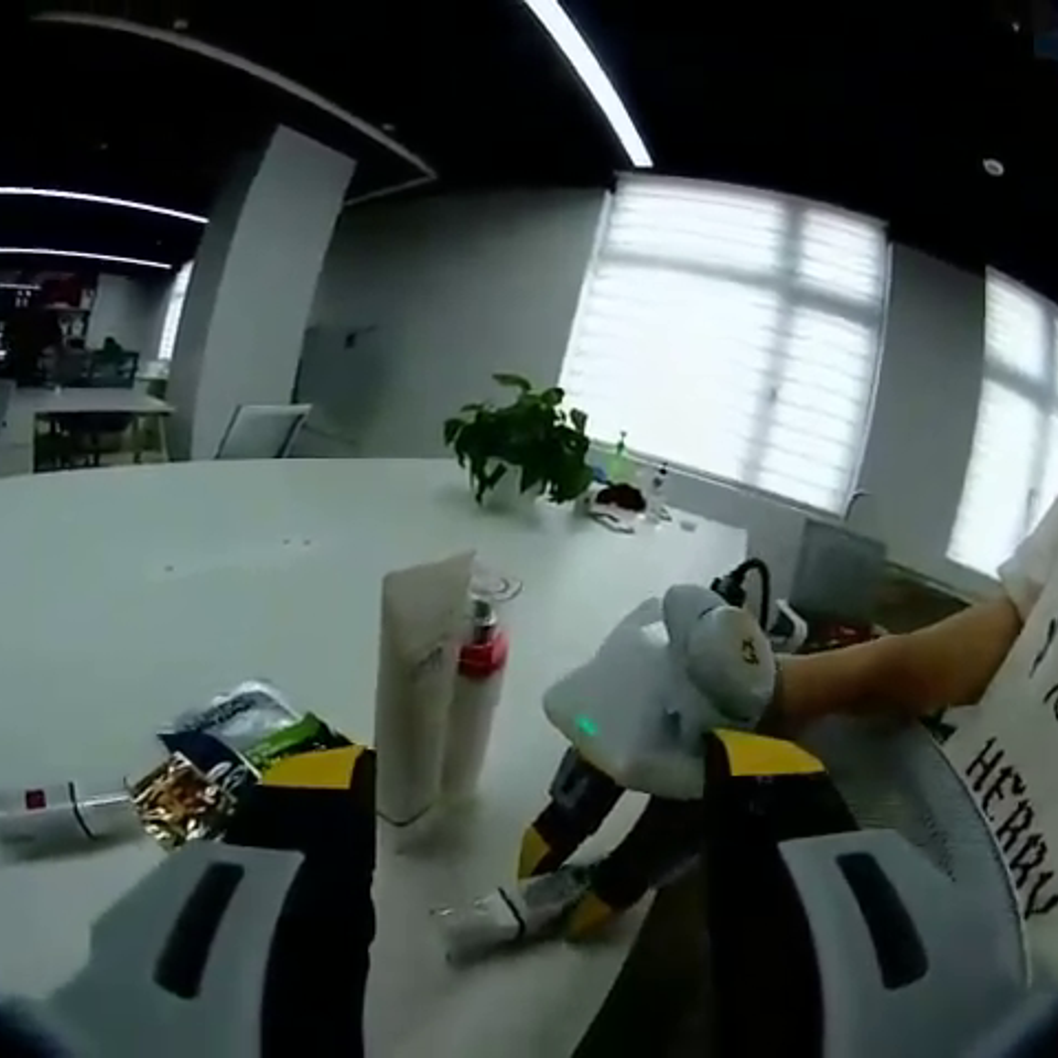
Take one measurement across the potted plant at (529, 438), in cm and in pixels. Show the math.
Real size ~ 36.3 cm
Edges: (444, 438), (587, 438)
Size in pixels = 587 - 444 = 143 px
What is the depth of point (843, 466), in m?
2.055
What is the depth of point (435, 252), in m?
2.824
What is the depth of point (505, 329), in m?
2.679
